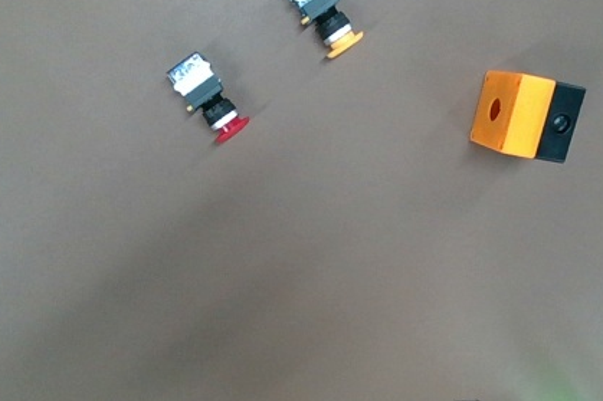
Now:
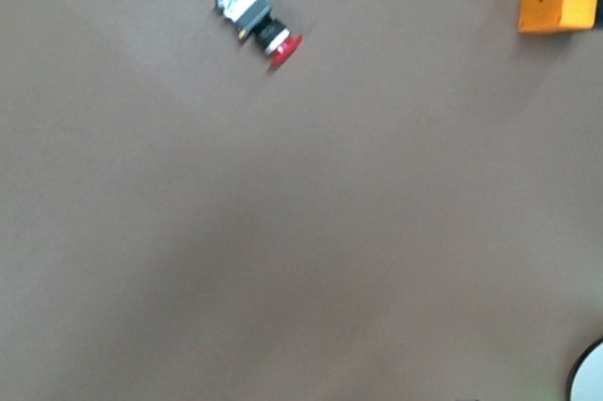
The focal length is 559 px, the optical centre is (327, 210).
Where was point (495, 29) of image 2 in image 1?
[447, 135]
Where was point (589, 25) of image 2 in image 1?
[530, 156]
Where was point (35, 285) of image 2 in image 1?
out of view
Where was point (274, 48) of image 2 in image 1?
[219, 126]
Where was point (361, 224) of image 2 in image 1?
[286, 300]
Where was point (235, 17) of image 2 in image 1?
[184, 92]
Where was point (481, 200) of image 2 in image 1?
[408, 293]
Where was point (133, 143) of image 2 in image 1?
[69, 192]
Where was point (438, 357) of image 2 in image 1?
out of view
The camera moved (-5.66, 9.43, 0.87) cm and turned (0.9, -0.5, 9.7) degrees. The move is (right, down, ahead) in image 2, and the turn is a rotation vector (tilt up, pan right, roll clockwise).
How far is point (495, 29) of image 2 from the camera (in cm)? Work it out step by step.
Match in image 1: (447, 135)
Lens distortion: small
Corrected for the turn = (447, 135) rotated by (-0.9, 0.5, -9.7) degrees = (438, 124)
Parallax in y = 124 - 29 = 95 px
Pixels from centre = 124 - 210 = -86 px
Depth = (focal length * move down - pixels from centre * move ahead) / parallax = (559 * 9.43 - (-86) * 0.87) / 95 = (5271.37 - (-74.82)) / 95 = 5346.19 / 95 = 56.3 cm
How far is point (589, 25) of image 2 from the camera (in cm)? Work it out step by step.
Match in image 1: (530, 156)
Lens distortion: small
Corrected for the turn = (530, 156) rotated by (-0.9, 0.5, -9.7) degrees = (524, 131)
Parallax in y = 131 - 25 = 106 px
Pixels from centre = 131 - 210 = -79 px
Depth = (focal length * move down - pixels from centre * move ahead) / parallax = (559 * 9.43 - (-79) * 0.87) / 106 = (5271.37 - (-68.73)) / 106 = 5340.1 / 106 = 50.4 cm
